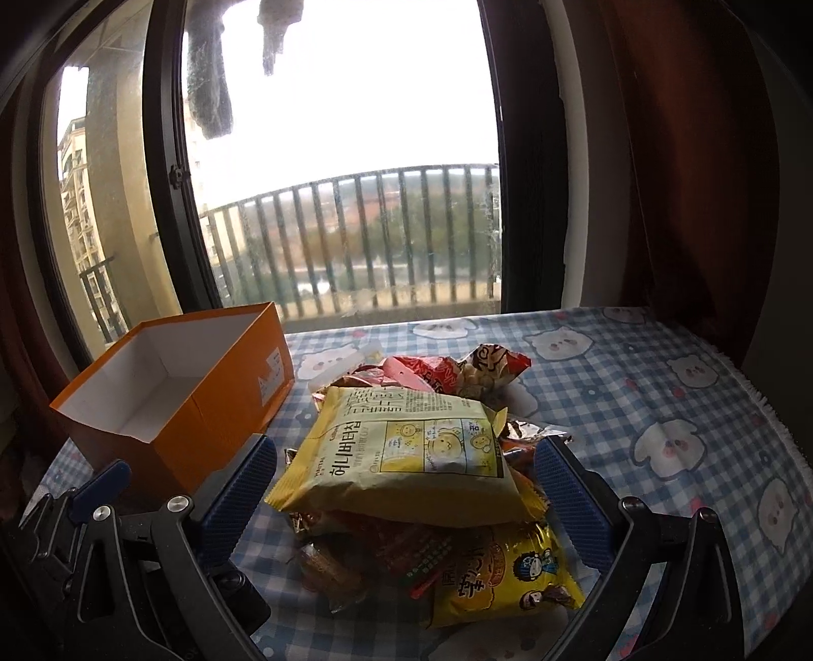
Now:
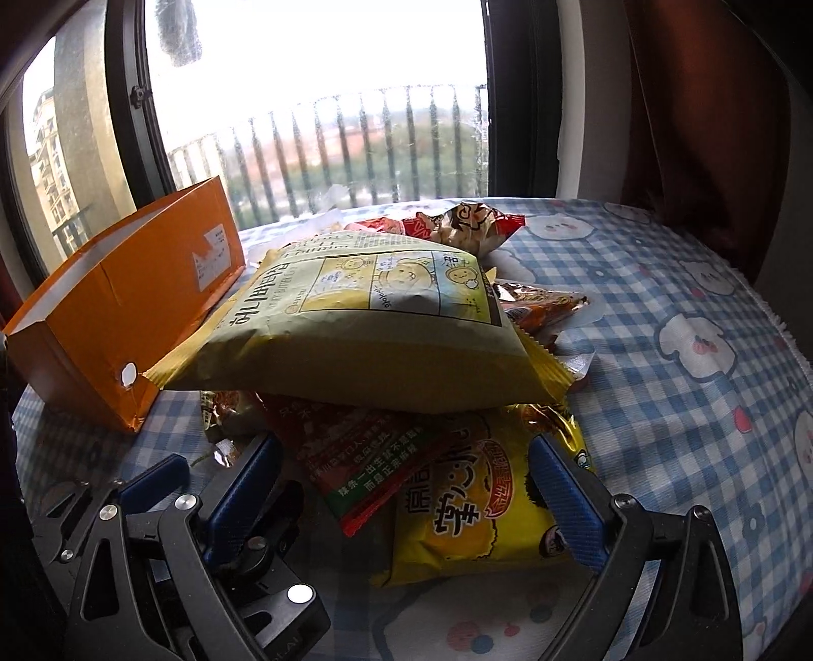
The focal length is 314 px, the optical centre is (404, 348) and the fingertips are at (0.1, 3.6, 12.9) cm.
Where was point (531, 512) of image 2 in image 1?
[515, 583]
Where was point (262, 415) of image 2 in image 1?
[340, 523]
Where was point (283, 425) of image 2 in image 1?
[364, 534]
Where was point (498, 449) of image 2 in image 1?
[498, 547]
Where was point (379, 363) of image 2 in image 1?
[432, 505]
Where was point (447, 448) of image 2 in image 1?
[468, 547]
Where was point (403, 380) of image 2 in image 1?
[445, 513]
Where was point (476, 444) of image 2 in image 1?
[485, 545]
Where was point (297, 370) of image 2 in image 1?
[381, 508]
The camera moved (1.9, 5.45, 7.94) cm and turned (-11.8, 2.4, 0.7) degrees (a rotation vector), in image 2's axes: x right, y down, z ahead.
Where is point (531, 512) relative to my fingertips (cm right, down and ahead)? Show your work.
In image 1: (515, 583)
Lens distortion: too large to triangulate
Depth ≈ 9.3 cm
Right of the camera ≈ 4.5 cm
Down from the camera ≈ 5.8 cm
Offset = (right, down, depth) − fingertips = (4.5, 5.8, 9.3) − (0.1, 3.6, 12.9) = (4.4, 2.2, -3.6) cm
Between the fingers? maybe
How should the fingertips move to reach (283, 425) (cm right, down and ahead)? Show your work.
In image 1: (364, 534)
Lens distortion: significant, but it mostly cancels in the depth
Without the rotation = (364, 534) rotated by (11.8, -2.4, -0.7) degrees = (357, 456)
Disparity in x = 357 − 283 = 74 px
Pixels from centre = 357 − 404 = -47 px
Depth = (focal length × move right − pixels from centre × move ahead) ÷ disparity = (314 × 1.9 − (-47) × 7.94) ÷ 74 = (596.6 − (-373.18)) ÷ 74 = 969.78 ÷ 74 = 13.1 cm
Right of the camera ≈ -5.5 cm
Down from the camera ≈ 3.5 cm
Offset = (right, down, depth) − fingertips = (-5.5, 3.5, 13.1) − (0.1, 3.6, 12.9) = (-5.6, -0.1, 0.2) cm
Between the fingers? no
